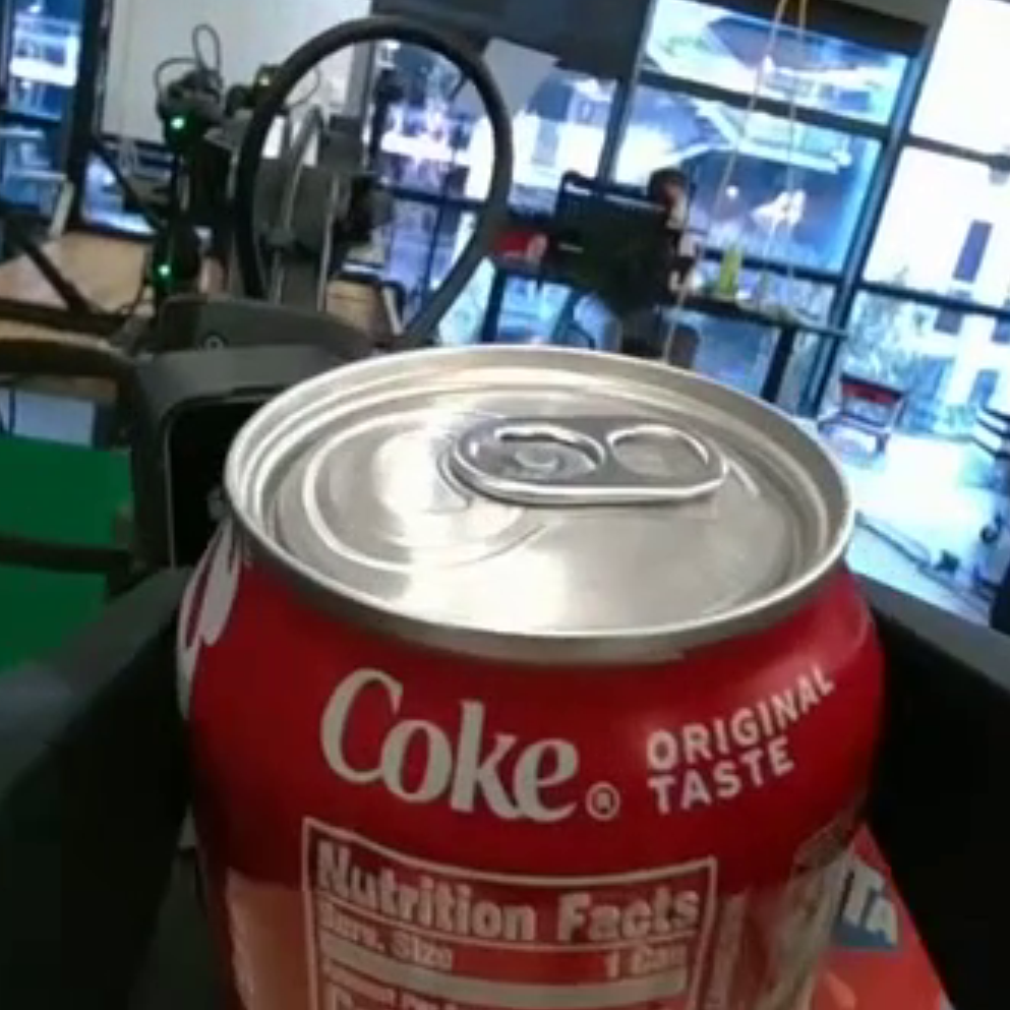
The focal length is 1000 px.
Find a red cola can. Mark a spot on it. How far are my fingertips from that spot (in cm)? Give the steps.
Where the fingertips would meet: at (541, 624), depth ≈ 10.9 cm
Red cola can: at (529, 648), depth ≈ 7.0 cm
Forward = object depth - fingertip depth = 7.0 - 10.9 = -3.9 cm
Right of the fingertips ≈ -0.5 cm
Down from the fingertips ≈ -0.5 cm
Straight-line distance = √(forward² + right² + down²) = √((-3.9)² + (-0.5)² + (-0.5)²) = 4.0 cm
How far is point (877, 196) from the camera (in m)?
4.33
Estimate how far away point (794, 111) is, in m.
4.24
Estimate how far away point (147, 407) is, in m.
0.20
